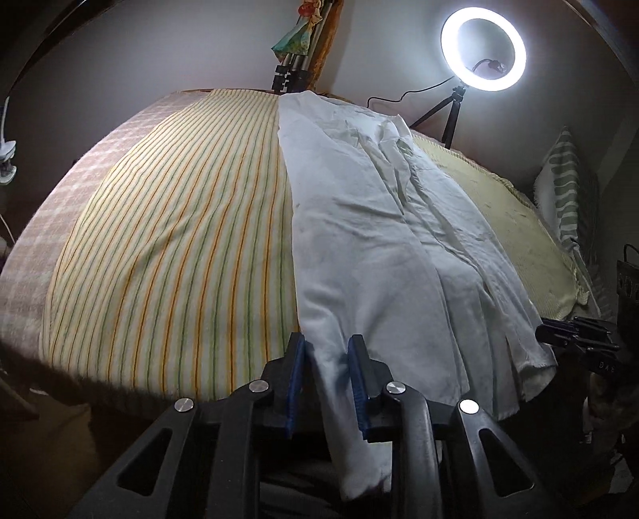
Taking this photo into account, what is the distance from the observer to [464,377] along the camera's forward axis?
132 mm

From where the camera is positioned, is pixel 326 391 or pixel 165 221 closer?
pixel 326 391

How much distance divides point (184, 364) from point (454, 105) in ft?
2.493

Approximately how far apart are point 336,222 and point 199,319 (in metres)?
0.108

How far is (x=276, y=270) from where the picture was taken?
0.153 metres

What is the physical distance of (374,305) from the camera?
0.138 metres

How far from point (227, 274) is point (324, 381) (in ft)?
0.279

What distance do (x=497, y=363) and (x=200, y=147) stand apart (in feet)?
1.178

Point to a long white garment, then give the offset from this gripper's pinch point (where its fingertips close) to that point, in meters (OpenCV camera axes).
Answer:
[379,239], offset (0.041, -0.059, 0.038)

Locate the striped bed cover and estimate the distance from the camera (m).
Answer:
(179, 239), 0.148 m

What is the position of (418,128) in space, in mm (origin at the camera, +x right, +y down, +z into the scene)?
(283, -428, 587)

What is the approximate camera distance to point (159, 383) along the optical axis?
9.7 cm

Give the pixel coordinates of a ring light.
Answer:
[483,43]

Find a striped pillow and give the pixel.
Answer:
[567,192]

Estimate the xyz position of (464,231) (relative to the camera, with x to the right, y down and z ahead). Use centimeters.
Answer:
(16.3, -4.9, 24.4)

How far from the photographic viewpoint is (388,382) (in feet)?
0.263

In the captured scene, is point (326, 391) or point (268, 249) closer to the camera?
point (326, 391)

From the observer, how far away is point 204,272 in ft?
0.453

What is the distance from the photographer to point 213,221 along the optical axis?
0.537ft

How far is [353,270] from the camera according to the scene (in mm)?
150

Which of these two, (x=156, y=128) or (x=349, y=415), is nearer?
(x=349, y=415)
